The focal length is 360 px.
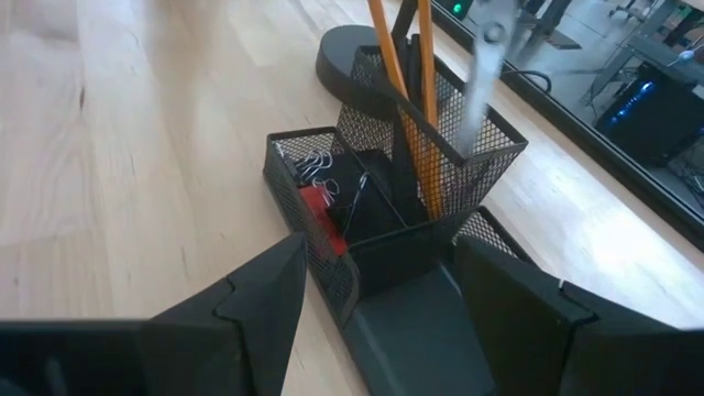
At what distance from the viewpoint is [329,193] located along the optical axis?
0.784 feet

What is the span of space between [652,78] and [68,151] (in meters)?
3.79

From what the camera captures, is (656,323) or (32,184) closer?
(656,323)

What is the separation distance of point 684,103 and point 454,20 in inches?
122.42

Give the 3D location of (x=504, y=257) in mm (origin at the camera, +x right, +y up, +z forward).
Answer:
(37, -14, 85)

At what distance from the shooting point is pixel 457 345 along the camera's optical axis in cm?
20.5

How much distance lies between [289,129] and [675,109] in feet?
11.44

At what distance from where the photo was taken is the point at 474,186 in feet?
0.67

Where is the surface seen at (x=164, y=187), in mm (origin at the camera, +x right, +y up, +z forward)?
(-121, 7, 231)

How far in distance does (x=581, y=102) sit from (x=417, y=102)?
3761mm

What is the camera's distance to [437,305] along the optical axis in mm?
220

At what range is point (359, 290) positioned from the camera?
0.574 feet

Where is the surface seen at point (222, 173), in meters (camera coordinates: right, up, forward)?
(-0.090, 0.017, 0.252)

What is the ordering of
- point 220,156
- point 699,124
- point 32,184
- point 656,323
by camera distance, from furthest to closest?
point 699,124 > point 220,156 > point 32,184 > point 656,323

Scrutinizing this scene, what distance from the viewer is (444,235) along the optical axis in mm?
224

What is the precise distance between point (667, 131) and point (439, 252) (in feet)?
11.42

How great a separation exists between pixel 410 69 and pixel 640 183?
0.32 m

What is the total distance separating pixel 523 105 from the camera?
45.5 cm

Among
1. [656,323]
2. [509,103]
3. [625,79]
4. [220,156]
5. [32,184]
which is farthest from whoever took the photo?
[625,79]

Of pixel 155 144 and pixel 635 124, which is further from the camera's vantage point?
pixel 635 124

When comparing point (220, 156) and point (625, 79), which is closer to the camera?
point (220, 156)

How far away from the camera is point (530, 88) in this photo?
463 millimetres

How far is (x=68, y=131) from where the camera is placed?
244mm
